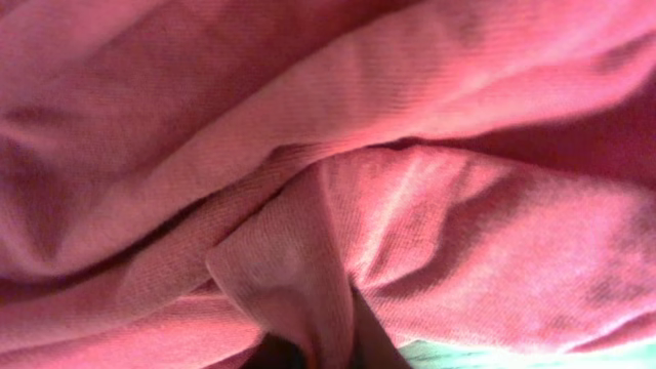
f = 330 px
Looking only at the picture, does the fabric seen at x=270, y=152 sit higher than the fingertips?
yes
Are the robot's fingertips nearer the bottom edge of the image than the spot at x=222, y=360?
no
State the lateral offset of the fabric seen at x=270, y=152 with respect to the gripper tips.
1.3 cm left
